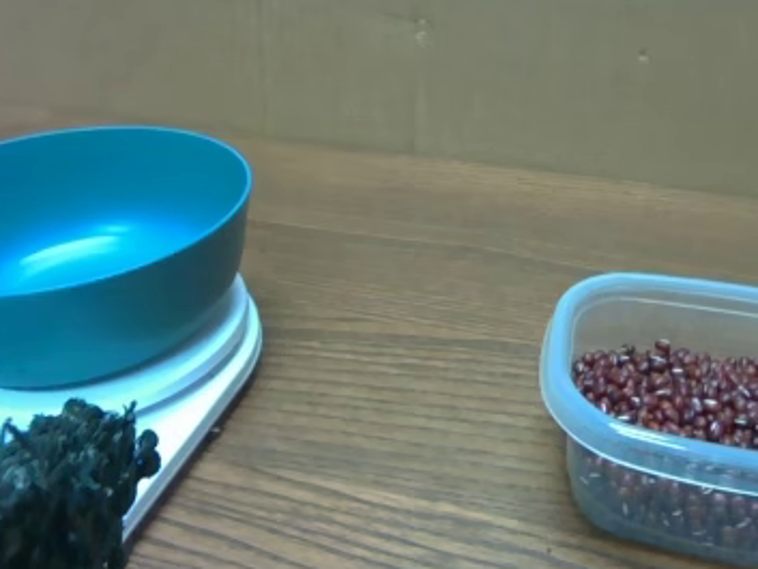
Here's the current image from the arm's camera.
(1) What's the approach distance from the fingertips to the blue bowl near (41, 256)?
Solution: Estimated 25.2 cm.
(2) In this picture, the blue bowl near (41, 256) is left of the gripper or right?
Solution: Easy: left.
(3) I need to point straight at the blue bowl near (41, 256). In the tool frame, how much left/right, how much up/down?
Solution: Shift 23.7 cm left and 11.7 cm down.
